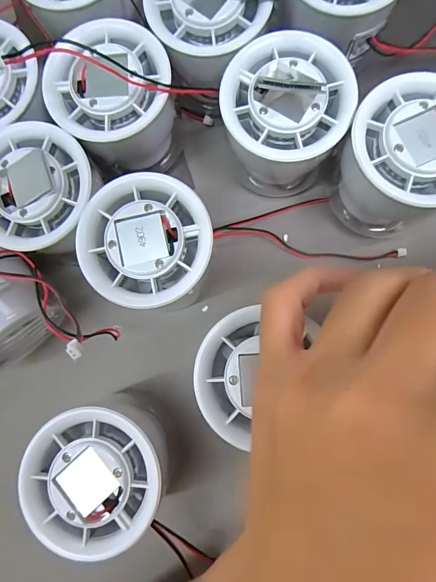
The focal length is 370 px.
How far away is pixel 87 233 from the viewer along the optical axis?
0.158m

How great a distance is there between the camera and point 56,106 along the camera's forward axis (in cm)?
16.8

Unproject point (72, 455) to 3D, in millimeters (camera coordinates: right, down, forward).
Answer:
(-58, 66, 148)

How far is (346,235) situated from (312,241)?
19 mm

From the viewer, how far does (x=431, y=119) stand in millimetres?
151

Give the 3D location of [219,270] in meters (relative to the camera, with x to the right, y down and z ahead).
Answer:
(0.001, -0.011, 0.206)

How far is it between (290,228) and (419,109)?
0.257ft

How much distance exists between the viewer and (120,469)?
0.147 m

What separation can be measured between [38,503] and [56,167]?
14.1cm

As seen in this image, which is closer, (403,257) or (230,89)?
(230,89)

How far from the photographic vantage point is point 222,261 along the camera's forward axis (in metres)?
0.205

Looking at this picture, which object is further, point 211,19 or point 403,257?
point 403,257

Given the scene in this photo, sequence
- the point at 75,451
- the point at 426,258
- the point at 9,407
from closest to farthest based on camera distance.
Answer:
the point at 75,451 → the point at 426,258 → the point at 9,407

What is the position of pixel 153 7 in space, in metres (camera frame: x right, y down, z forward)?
(-0.029, -0.129, 0.167)

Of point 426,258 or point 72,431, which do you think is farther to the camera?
point 426,258

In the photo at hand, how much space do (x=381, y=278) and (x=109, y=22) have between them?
0.163m

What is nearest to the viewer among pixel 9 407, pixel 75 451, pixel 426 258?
pixel 75 451

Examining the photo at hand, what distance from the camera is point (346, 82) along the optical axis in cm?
15.8

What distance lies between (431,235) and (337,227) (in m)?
0.049

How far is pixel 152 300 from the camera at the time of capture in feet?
0.505

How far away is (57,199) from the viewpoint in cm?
15.9

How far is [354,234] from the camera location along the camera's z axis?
0.664 feet

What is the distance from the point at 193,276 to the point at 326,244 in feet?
0.291
